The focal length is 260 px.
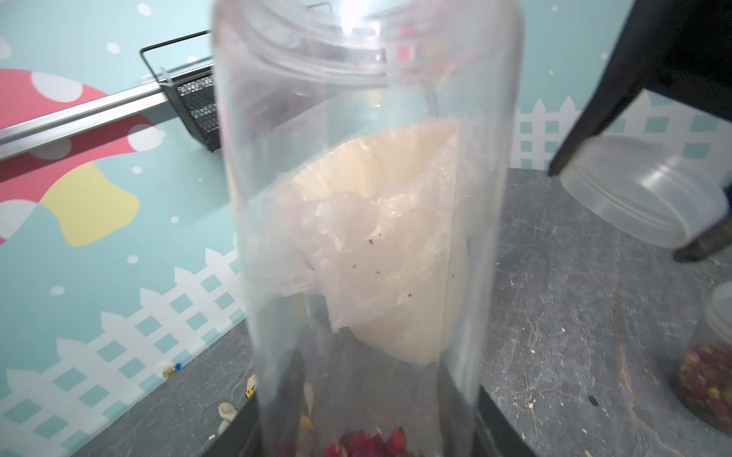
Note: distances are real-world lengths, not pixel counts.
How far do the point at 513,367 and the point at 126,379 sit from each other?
0.668 m

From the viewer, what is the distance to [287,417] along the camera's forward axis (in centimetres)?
7.8

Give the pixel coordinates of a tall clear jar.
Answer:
(356,205)

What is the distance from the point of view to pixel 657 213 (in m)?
0.097

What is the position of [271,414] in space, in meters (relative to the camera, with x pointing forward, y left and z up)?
(0.066, 0.026, -0.047)

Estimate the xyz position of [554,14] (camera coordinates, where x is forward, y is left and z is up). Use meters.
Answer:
(0.539, -0.390, 0.410)

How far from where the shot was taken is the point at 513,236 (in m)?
0.508

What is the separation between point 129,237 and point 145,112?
0.203m

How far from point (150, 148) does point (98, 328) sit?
1.006 ft

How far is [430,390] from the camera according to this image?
0.229 feet

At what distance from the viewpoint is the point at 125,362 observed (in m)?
0.474

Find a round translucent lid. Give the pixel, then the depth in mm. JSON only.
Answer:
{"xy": [641, 198], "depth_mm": 100}

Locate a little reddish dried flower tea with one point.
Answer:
[368,441]

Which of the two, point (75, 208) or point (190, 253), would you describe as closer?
point (75, 208)

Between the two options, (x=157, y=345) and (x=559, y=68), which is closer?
(x=157, y=345)

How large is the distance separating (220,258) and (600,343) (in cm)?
65.2

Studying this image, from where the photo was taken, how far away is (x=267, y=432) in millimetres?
63

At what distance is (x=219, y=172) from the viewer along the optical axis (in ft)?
1.695

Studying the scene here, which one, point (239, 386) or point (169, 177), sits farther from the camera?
point (169, 177)

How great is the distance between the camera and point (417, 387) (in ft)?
0.233
